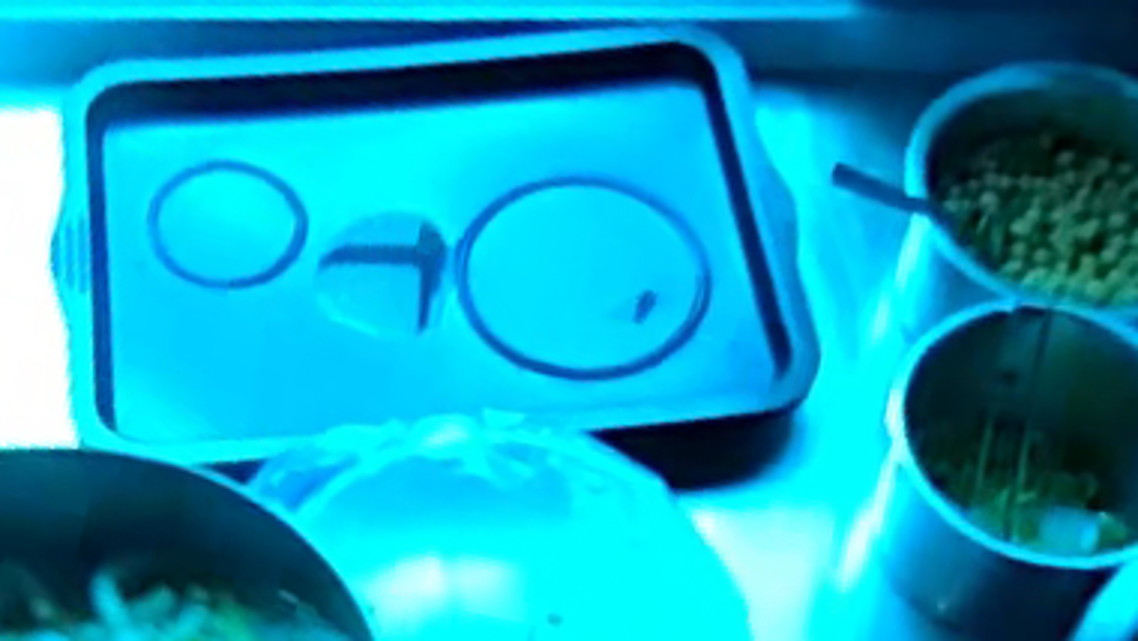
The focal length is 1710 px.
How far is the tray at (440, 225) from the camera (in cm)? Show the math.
Endpoints: (74, 259), (796, 239)
Actual size ≈ 33.0 cm
Size in pixels = √((796 - 74)² + (259 - 239)²) = 722 px
Depth = focal length · actual size / size in pixels = 1710 · 33.0 / 722 = 78.2 cm
